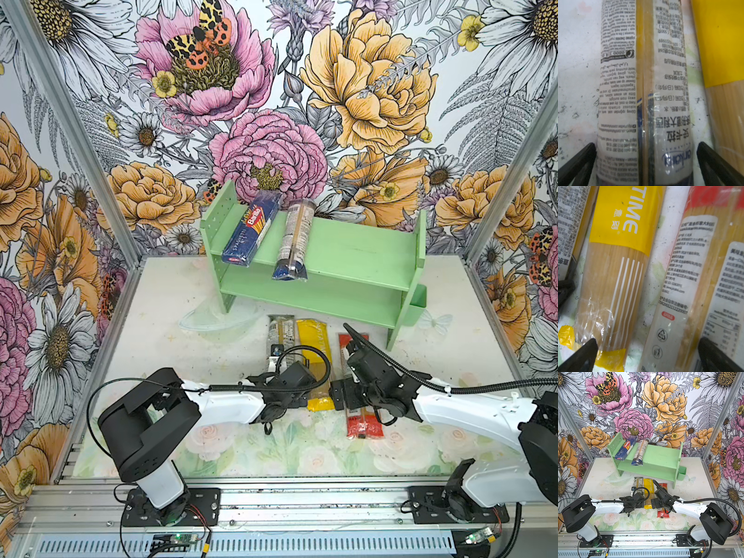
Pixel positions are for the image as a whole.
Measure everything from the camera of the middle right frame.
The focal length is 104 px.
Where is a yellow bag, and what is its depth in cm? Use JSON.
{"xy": [618, 266], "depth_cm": 10.8}
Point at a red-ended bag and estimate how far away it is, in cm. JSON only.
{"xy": [711, 266], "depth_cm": 9.3}
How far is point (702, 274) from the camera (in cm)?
9.4
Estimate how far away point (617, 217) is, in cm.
11.3
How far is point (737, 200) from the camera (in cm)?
9.5
